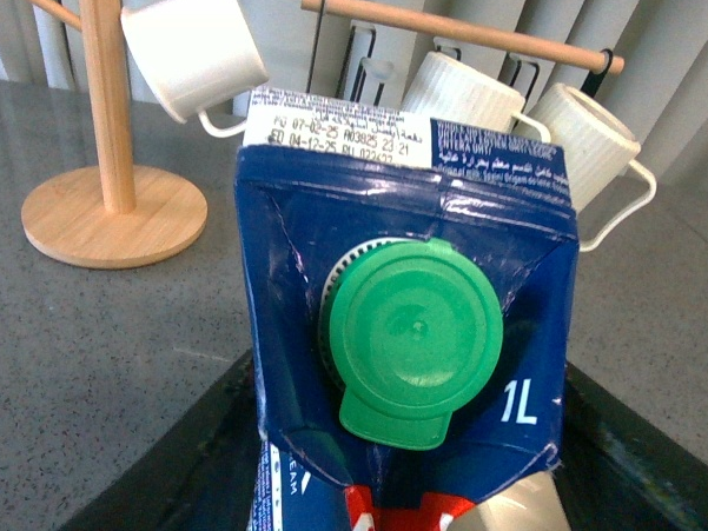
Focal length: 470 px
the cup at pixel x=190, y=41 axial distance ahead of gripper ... 0.216 m
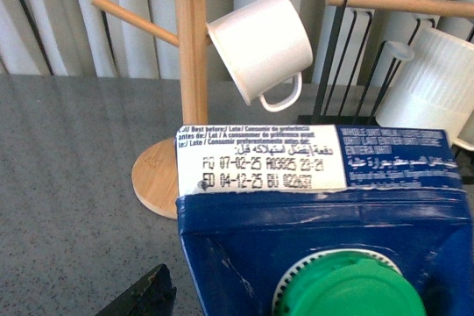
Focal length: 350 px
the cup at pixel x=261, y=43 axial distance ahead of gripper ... 0.205 m
